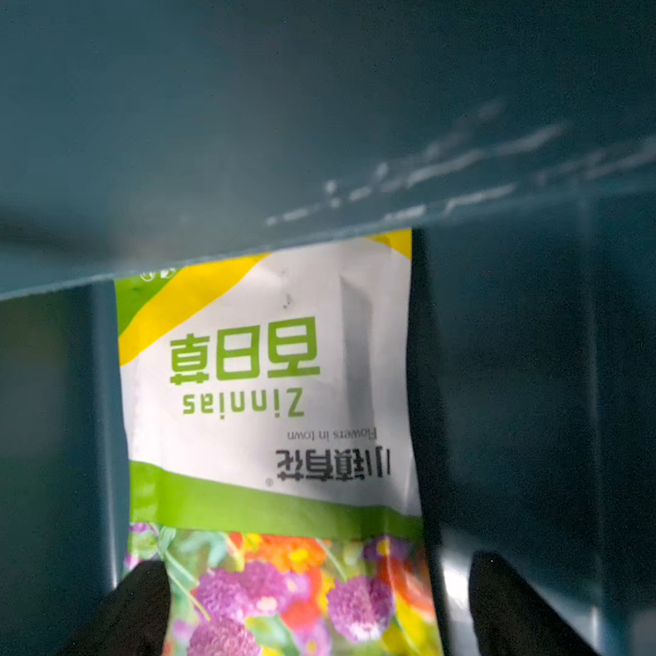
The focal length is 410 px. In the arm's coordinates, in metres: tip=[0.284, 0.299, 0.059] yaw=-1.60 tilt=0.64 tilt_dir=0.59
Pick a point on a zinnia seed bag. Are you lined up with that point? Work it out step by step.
Zinnia seed bag: pixel (275, 501)
Where the gripper would land, going straight down: (351, 522)
Gap right in the picture ≈ -0.024 m
Gap up in the picture ≈ 0.003 m
Picture right, in the arm's axes = (cos(yaw), sin(yaw)) = (cos(-1.60), sin(-1.60)) = (-0.029, -1.000)
Picture up, in the arm's axes = (-sin(yaw), cos(yaw)) = (1.000, -0.029)
Move = gap right × picture right + gap up × picture up = -0.024 × (-0.029, -1.000) + 0.003 × (1.000, -0.029) = (0.004, 0.024) m
Target = tip + move = (0.284, 0.299) + (0.004, 0.024) = (0.288, 0.323) m
Length of the move = √(0.004² + 0.024²) = 0.024 m
Lined up (within 0.02 m)? 0.024 ≥ 0.02, so no
